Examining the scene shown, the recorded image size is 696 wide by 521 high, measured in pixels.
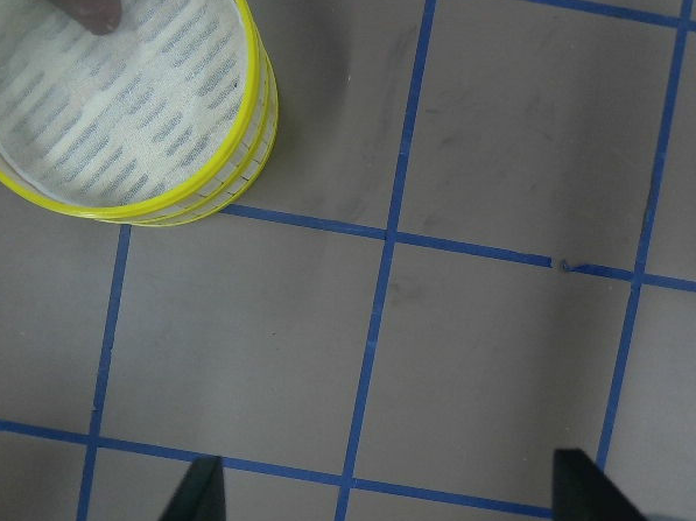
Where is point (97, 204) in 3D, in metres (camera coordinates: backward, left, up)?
(-0.407, 0.190, 0.042)

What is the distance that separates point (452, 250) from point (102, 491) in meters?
0.40

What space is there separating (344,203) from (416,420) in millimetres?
216

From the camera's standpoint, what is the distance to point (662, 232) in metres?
0.51

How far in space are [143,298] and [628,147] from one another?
0.47 metres

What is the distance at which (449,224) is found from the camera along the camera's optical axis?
50.3 centimetres

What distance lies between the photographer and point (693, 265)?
506mm

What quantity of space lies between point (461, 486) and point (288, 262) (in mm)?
270

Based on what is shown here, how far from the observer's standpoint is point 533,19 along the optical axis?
494mm

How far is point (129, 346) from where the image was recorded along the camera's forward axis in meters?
0.51

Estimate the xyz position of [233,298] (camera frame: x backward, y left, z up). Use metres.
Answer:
(-0.504, 0.107, -0.036)

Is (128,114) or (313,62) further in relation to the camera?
(313,62)

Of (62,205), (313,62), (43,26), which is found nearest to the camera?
(62,205)

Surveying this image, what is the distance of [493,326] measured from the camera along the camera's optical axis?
508 mm

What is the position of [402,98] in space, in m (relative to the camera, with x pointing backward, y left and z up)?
(-0.497, -0.050, 0.150)

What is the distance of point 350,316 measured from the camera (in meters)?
0.51

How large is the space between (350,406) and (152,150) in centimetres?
28.6

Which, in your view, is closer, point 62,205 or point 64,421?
point 62,205

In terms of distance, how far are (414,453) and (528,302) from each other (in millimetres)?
180

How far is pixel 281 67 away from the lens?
0.49m

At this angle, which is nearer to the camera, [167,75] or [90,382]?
[167,75]

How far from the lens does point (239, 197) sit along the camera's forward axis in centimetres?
49.9

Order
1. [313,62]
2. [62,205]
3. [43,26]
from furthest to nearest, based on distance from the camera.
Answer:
[313,62]
[43,26]
[62,205]
